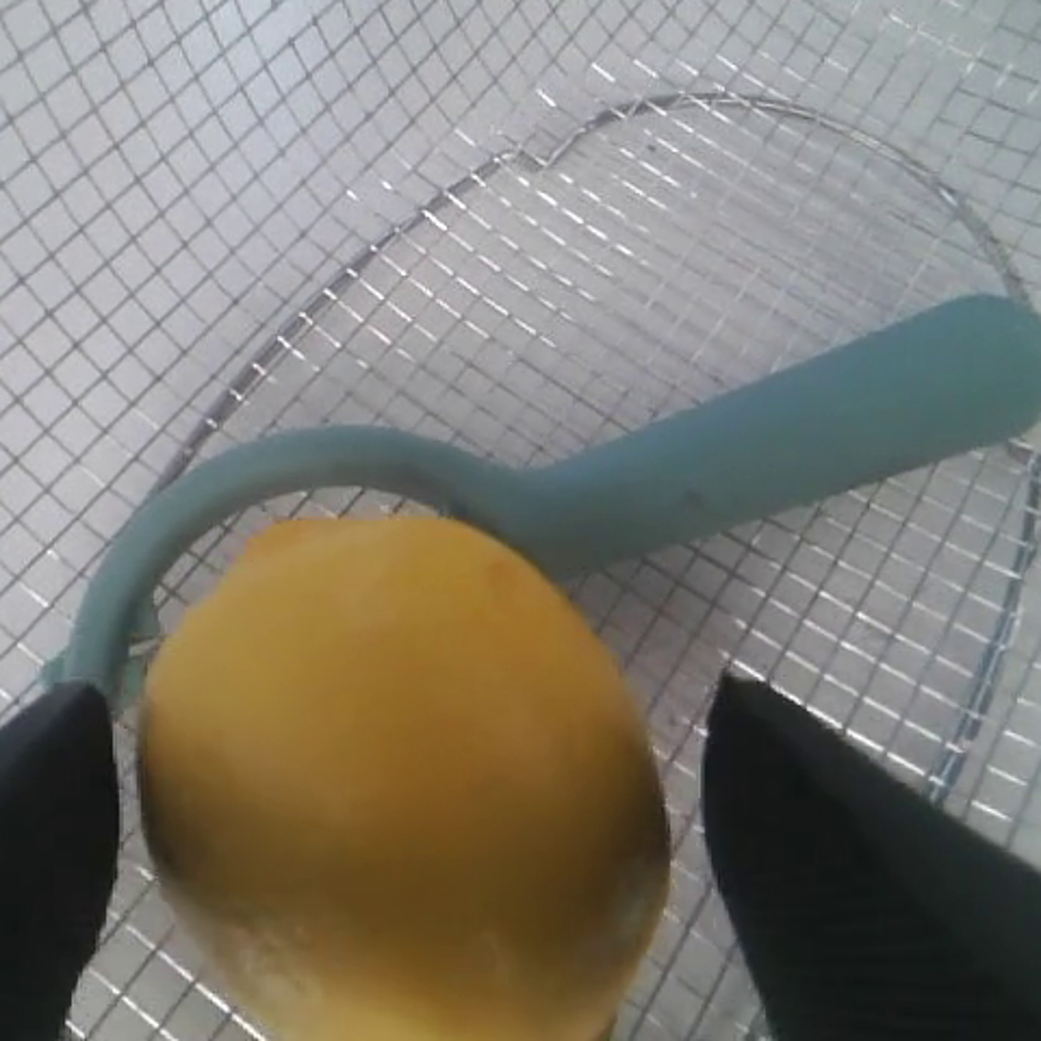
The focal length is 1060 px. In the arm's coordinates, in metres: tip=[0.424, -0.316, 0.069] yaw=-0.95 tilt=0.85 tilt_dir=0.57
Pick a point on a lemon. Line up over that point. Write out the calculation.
Lemon: pixel (404, 801)
Spot straight below the gripper: (412, 756)
Offset right in the image ~ -0.003 m
Offset up in the image ~ -0.010 m
Image right, in the arm's axes = (cos(yaw), sin(yaw)) = (cos(-0.95), sin(-0.95)) = (0.582, -0.813)
Image up, in the arm's axes = (-sin(yaw), cos(yaw)) = (0.813, 0.582)
Move = offset right * image right + offset up * image up = -0.003 * (0.582, -0.813) + (-0.010) * (0.813, 0.582) = (-0.010, -0.003) m
Goal = tip + move = (0.424, -0.316) + (-0.010, -0.003) = (0.414, -0.319) m
Length of the move = sqrt((-0.010)**2 + (-0.003)**2) = 0.010 m
Lined up before the move (within 0.02 m)? 0.010 < 0.02, so yes
